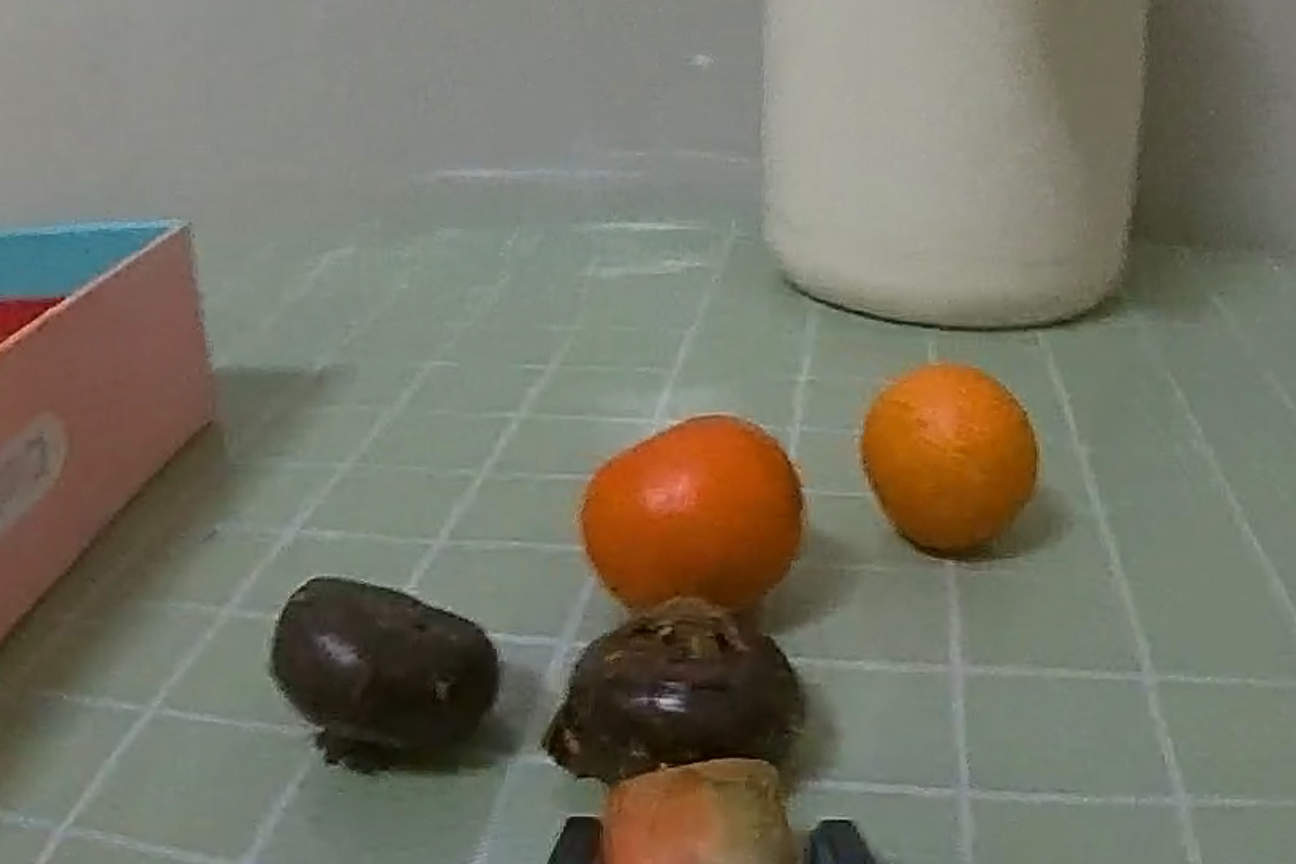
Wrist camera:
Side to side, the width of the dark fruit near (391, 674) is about 3.6 centimetres.
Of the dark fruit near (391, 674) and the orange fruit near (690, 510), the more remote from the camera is the orange fruit.
